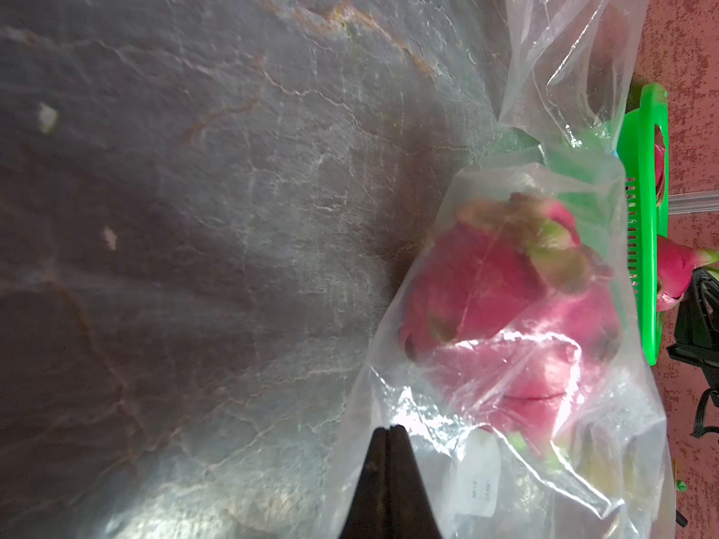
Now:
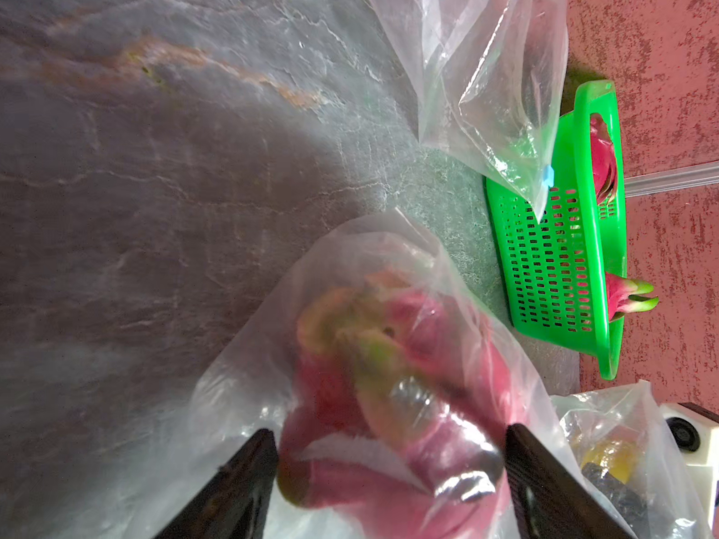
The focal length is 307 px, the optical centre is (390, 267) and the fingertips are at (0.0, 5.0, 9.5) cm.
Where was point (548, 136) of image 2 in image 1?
[615, 125]
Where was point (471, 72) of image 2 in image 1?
[561, 58]
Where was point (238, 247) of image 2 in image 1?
[381, 172]
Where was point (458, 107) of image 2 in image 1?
[545, 88]
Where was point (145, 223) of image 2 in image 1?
[334, 136]
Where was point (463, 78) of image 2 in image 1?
[553, 63]
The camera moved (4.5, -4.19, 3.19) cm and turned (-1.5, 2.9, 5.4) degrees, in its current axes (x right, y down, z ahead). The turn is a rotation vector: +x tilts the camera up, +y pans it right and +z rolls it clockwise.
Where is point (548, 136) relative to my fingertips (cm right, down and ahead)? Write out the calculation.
Same point in image 1: (615, 125)
Lens distortion: small
Corrected for the turn = (615, 125) rotated by (1.5, -2.9, -5.4) degrees = (581, 101)
Parallax in y = 101 − 136 = -35 px
Pixels from centre = 101 − 267 = -166 px
Depth = (focal length × move down − pixels from centre × move ahead) ÷ parallax = (307 × (-4.19) − (-166) × 3.19) ÷ (-35) = (-1286.33 − (-529.54)) ÷ (-35) = -756.79 ÷ (-35) = 21.6 cm
Right of the camera ≈ 11.1 cm
Down from the camera ≈ -8.8 cm
Offset = (right, down, depth) − fingertips = (11.1, -8.8, 21.6) − (0.0, 5.0, 9.5) = (11.1, -13.8, 12.1) cm
Would closing now pinch that exact spot? no
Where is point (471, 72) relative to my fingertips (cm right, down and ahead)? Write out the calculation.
Same point in image 1: (561, 58)
Lens distortion: small
Corrected for the turn = (561, 58) rotated by (1.5, -2.9, -5.4) degrees = (524, 37)
Parallax in x = 524 − 471 = 53 px
Pixels from centre = 524 − 390 = 134 px
Depth = (focal length × move right − pixels from centre × move ahead) ÷ parallax = (307 × 4.5 − 134 × 3.19) ÷ 53 = (1381.5 − 427.46) ÷ 53 = 954.04 ÷ 53 = 18.0 cm
Right of the camera ≈ 4.8 cm
Down from the camera ≈ -10.8 cm
Offset = (right, down, depth) − fingertips = (4.8, -10.8, 18.0) − (0.0, 5.0, 9.5) = (4.8, -15.8, 8.5) cm
Would closing now pinch that exact spot? no
